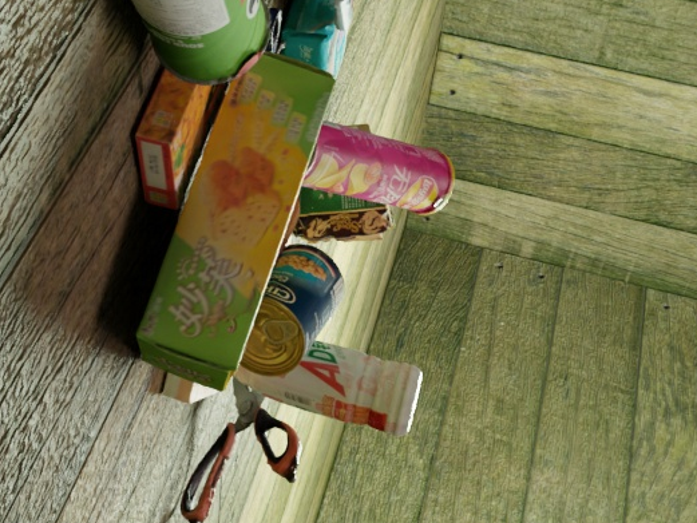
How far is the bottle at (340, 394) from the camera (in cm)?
114.8
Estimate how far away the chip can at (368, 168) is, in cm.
122.9
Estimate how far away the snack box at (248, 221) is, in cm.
85.2
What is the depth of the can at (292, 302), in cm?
105.9
